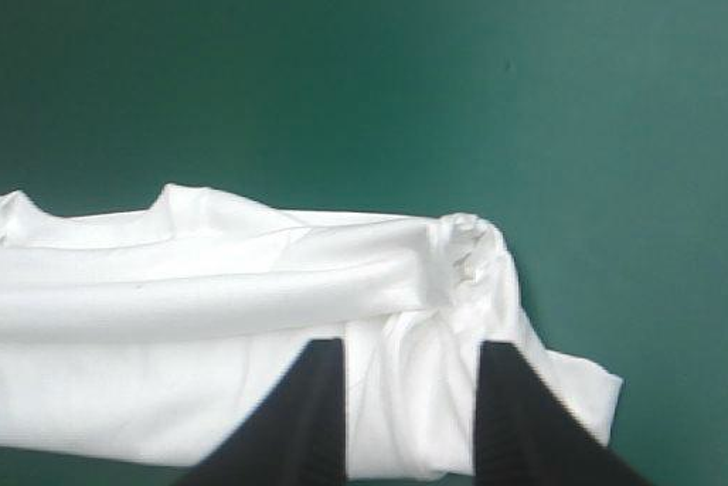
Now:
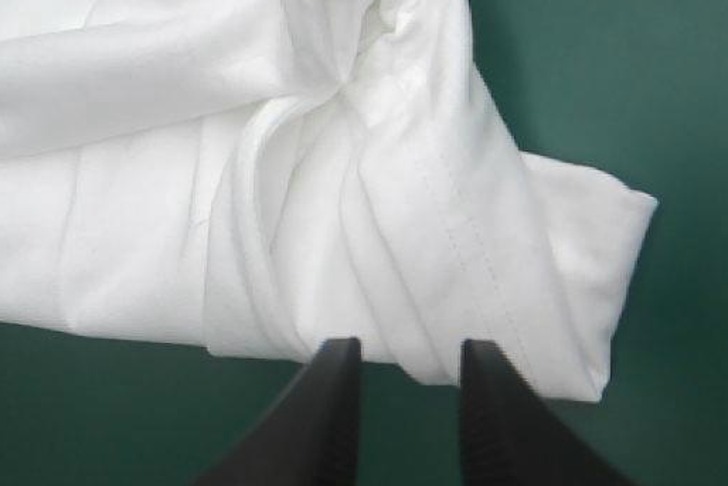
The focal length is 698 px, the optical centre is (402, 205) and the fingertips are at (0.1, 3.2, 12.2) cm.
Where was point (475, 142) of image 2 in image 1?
[524, 342]
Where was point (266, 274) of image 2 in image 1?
[404, 416]
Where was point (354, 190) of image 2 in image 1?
[454, 366]
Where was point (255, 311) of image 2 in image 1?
[394, 440]
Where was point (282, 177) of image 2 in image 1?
[404, 359]
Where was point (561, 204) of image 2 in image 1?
[570, 380]
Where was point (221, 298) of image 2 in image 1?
[368, 434]
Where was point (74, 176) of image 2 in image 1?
[247, 356]
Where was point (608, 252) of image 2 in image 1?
[598, 408]
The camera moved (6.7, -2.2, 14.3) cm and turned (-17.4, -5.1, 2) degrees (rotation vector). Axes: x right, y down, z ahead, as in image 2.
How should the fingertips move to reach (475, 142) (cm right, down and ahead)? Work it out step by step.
Match in image 1: (524, 342)
Lens distortion: small
Without the rotation = (524, 342) rotated by (17.4, 5.1, -2) degrees = (589, 123)
Disparity in x = 589 - 475 = 114 px
Pixels from centre = 589 - 402 = 187 px
Depth = (focal length × move right - pixels from centre × move ahead) / disparity = (698 × 6.7 - 187 × 14.3) / 114 = (4676.6 - 2674.1) / 114 = 2002.5 / 114 = 17.6 cm
Right of the camera = (x - centre x) × depth / focal length = (475 - 402) × 17.6 / 698 = 1.8 cm
Down from the camera = (y - centre y) × depth / focal length = (142 - 205) × 17.6 / 698 = -1.6 cm
Offset = (right, down, depth) - fingertips = (1.8, -1.6, 17.6) - (0.1, 3.2, 12.2) = (1.7, -4.8, 5.4) cm
Is that point where the fingertips would close? no
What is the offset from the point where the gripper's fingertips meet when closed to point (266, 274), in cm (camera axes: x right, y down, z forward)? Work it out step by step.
Match in image 1: (404, 416)
Lens distortion: small
Without the rotation = (404, 416) rotated by (17.4, 5.1, -2) degrees = (469, 197)
Disparity in x = 469 - 266 = 203 px
Pixels from centre = 469 - 402 = 67 px
Depth = (focal length × move right - pixels from centre × move ahead) / disparity = (698 × 6.7 - 67 × 14.3) / 203 = (4676.6 - 958.1) / 203 = 3718.5 / 203 = 18.3 cm
Right of the camera = (x - centre x) × depth / focal length = (266 - 402) × 18.3 / 698 = -3.6 cm
Down from the camera = (y - centre y) × depth / focal length = (274 - 205) × 18.3 / 698 = 1.8 cm
Offset = (right, down, depth) - fingertips = (-3.6, 1.8, 18.3) - (0.1, 3.2, 12.2) = (-3.7, -1.4, 6.1) cm
Is that point where the fingertips would close? no
